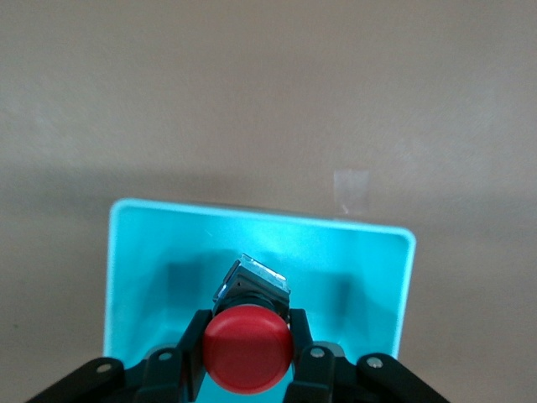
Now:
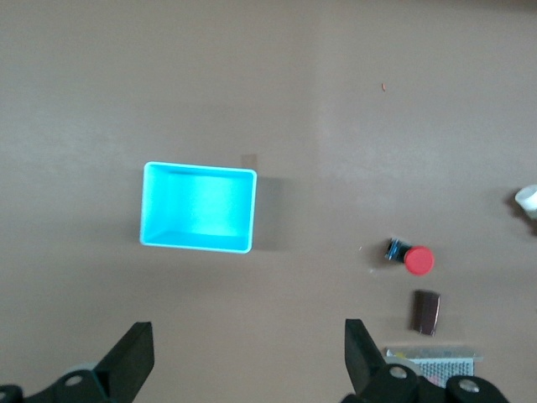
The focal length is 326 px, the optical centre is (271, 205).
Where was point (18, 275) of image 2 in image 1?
out of view
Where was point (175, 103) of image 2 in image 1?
[190, 50]
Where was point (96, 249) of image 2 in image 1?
[9, 368]
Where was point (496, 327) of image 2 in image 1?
out of view
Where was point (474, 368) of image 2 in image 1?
out of view
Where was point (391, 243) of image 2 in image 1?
out of view
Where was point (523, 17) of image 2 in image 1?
out of view
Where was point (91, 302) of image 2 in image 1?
out of view
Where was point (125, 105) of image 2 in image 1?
[72, 49]
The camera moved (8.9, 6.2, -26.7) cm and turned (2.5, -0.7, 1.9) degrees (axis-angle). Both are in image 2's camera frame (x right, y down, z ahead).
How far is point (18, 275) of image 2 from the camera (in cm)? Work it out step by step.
Match in image 1: out of view, so can't triangulate
Depth ≈ 49.1 cm
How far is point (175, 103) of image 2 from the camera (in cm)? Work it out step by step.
Match in image 1: (190, 50)
Lens distortion: small
With the camera's turn undone = (190, 50) rotated by (-2.5, 0.7, -1.9) degrees = (191, 70)
Shift in y = 70 - 103 = -33 px
Pixels from centre = 70 - 205 = -135 px
Depth = (focal length × move down - pixels from centre × move ahead) / shift = (326 × 6.2 - (-135) × (-26.7)) / (-33) = (2021.2 - 3604.5) / (-33) = -1583.3 / (-33) = 48.0 cm
